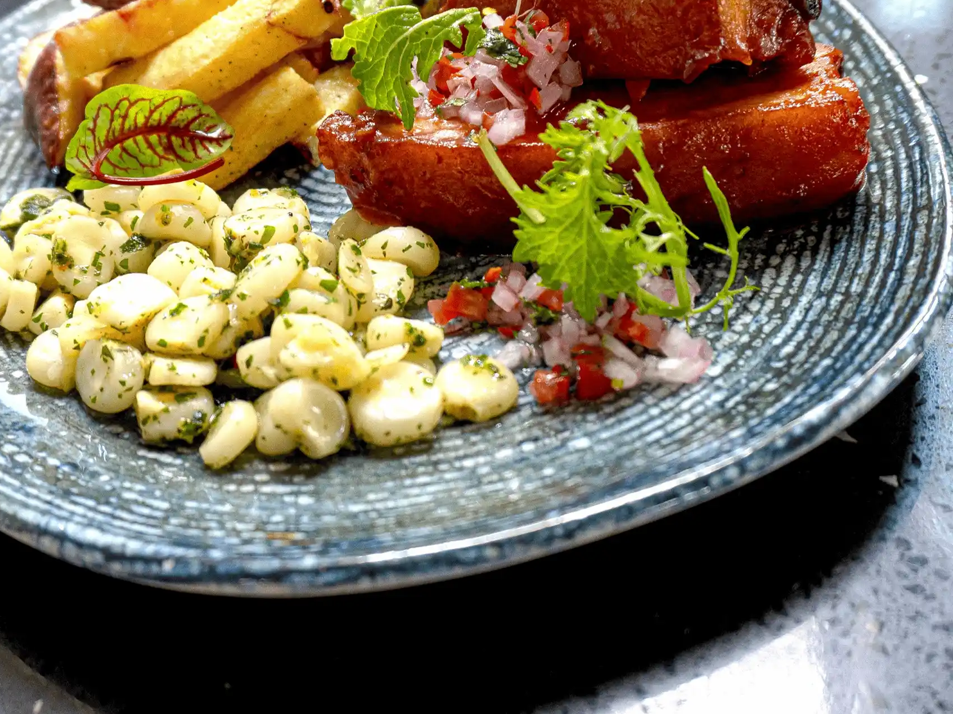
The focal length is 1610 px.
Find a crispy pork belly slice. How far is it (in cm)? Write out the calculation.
Pixel: (677, 129)
Edge pixels: (335, 174), (866, 129)
Span in pixels = √((866 - 335)² + (174 - 129)²) = 533 px
Actual span ≈ 13.5 cm
Distance = focal length · actual span / span in pixels = 1610 · 13.5 / 533 = 40.8 cm
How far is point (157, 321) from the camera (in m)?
0.377
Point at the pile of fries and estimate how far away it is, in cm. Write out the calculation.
Pixel: (203, 53)
Edge pixels: (21, 83), (342, 26)
Span in pixels = √((342 - 21)² + (83 - 26)²) = 326 px
Actual span ≈ 9.1 cm
Distance = focal length · actual span / span in pixels = 1610 · 9.1 / 326 = 44.9 cm
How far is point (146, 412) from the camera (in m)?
0.366
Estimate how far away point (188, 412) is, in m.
0.365
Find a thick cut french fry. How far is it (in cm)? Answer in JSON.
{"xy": [243, 36], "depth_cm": 44.3}
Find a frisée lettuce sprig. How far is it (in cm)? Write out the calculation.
Pixel: (608, 218)
Edge pixels: (480, 132), (726, 319)
Span in pixels = √((726 - 480)² + (319 - 132)²) = 309 px
Actual span ≈ 7.0 cm
Distance = focal length · actual span / span in pixels = 1610 · 7.0 / 309 = 36.5 cm
